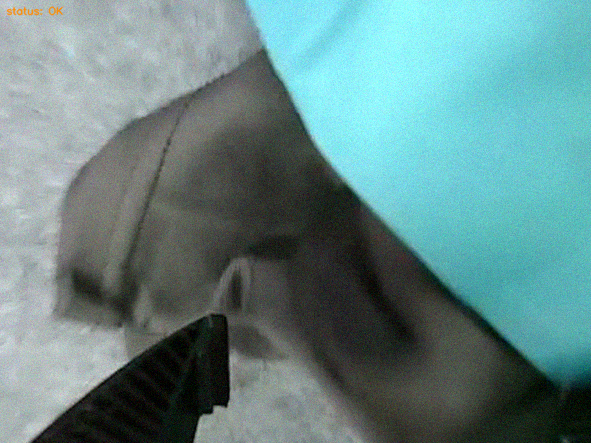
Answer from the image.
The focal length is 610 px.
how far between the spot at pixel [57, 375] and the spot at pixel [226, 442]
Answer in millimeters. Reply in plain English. Best guess: 59 millimetres.
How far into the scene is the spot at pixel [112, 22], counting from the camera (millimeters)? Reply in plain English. 145 millimetres, roughly.
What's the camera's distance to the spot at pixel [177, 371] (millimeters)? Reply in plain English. 109 millimetres, roughly.
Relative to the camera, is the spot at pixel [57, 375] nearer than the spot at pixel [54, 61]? no
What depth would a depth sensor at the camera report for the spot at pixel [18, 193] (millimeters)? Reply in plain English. About 162 millimetres.
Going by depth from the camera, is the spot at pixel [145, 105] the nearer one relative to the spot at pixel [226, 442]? yes
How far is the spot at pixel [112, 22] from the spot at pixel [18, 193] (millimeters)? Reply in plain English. Straight line: 53 millimetres.
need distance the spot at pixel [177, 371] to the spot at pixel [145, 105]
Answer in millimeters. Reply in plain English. Close to 75 millimetres.
